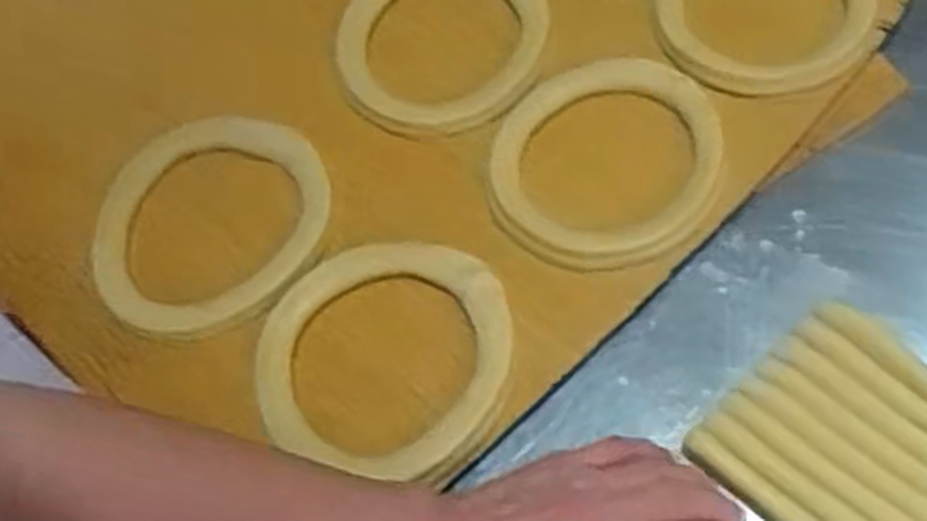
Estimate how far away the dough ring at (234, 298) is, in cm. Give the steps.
Endpoints: (95, 223), (329, 223)
Real size: about 14.6 cm
Size in the image = 329 - 95 = 234 px
Focal length: about 1060 px
Depth = focal length * real size / size in the image = 1060 * 14.6 / 234 = 66.1 cm
